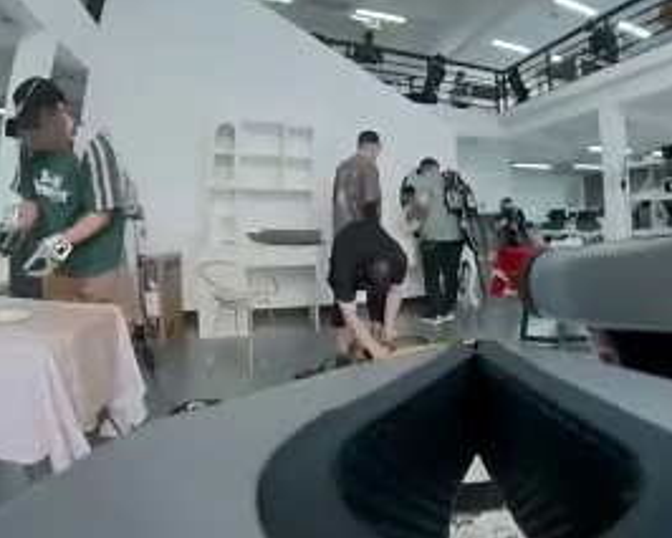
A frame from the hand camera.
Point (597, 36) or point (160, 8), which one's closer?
Point (160, 8).

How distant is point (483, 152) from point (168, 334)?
Approximately 5.51 m.

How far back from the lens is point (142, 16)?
Approximately 3.13 m.

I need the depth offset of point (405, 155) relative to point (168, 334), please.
Approximately 0.69 m.

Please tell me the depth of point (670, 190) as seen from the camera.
Approximately 3.11 m.

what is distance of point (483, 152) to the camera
Approximately 6.16 m.

